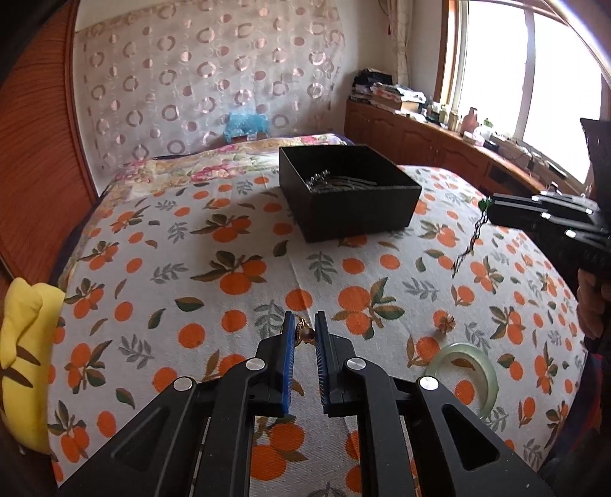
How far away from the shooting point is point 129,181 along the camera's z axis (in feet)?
2.907

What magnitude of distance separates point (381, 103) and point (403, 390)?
2065 millimetres

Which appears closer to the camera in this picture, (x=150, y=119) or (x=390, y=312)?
(x=390, y=312)

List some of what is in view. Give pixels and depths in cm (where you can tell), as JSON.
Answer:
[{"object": "wooden cabinet", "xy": [439, 145], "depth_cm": 119.3}, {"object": "patterned curtain", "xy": [206, 77], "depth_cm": 131.5}, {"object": "dark stone", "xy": [306, 330]}, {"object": "yellow plush toy", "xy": [27, 356]}, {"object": "small orange ornament", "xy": [445, 324], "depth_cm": 16.4}, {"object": "orange-print bedspread", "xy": [229, 245], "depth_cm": 22.1}]

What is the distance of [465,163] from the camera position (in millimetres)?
1062

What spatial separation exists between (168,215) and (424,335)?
304 millimetres

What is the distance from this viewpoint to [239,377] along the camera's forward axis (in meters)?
0.069

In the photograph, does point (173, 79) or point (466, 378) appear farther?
point (173, 79)

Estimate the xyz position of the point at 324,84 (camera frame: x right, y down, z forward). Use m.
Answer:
(0.173, -1.582, 1.677)

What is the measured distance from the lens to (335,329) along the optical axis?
0.541 ft

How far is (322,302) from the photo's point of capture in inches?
7.13

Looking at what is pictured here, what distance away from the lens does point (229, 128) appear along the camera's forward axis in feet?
5.531

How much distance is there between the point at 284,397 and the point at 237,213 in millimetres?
227

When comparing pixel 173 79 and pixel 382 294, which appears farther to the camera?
pixel 173 79

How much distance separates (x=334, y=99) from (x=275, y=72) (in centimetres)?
62.0

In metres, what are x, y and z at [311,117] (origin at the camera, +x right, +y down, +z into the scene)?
(0.053, -1.303, 1.865)

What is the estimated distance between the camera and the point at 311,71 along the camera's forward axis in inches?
61.38

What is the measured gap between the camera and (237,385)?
6.5cm
